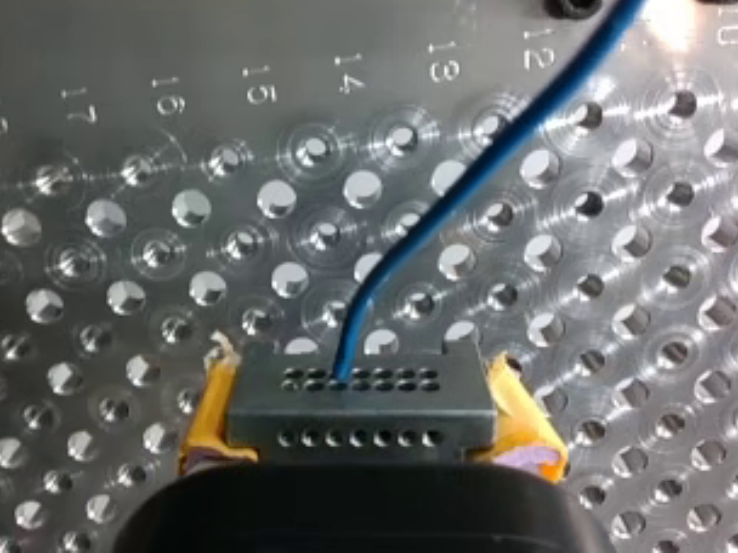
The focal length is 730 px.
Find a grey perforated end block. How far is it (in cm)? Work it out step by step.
Location: (411, 413)
Endpoints: (231, 402), (491, 402)
Size in the image = 491 - 231 = 260 px
Physical size ≈ 3.9 cm
Distance from the camera = focal length × physical size / size in the image = 730 × 3.9 / 260 = 10.9 cm
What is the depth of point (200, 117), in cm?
16.1
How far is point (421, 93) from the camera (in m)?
0.159
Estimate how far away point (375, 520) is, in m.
0.073
